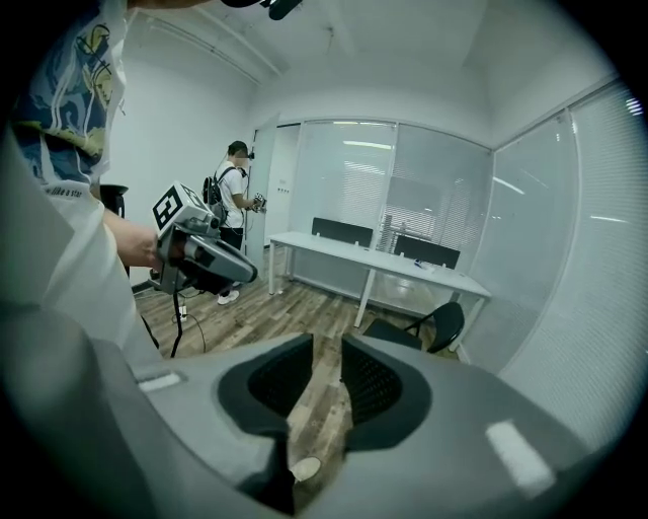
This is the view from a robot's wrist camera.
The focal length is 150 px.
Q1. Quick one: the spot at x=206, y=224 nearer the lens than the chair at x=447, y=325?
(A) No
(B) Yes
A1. B

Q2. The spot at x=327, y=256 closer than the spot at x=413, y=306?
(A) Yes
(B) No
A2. A

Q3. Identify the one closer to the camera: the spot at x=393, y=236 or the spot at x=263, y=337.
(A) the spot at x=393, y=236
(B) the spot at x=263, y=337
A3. B

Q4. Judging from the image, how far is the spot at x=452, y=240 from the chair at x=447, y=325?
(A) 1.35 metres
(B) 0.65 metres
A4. A

